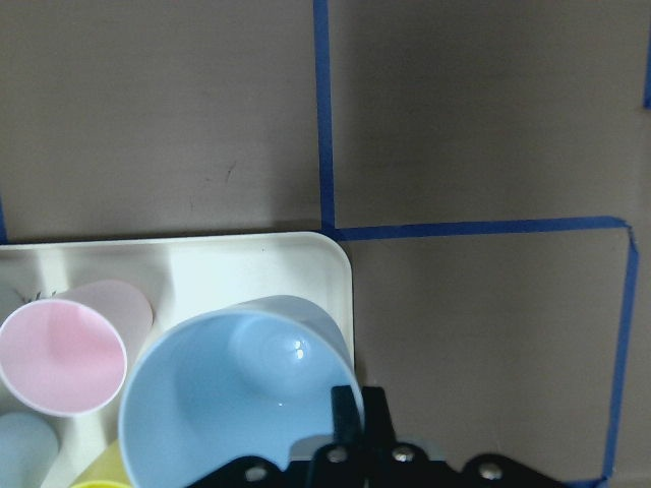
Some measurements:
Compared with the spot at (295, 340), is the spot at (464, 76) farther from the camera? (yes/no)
Yes.
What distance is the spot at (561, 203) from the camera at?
360 millimeters.
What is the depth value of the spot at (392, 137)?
343 millimeters.
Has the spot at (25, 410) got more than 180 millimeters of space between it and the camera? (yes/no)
Yes.
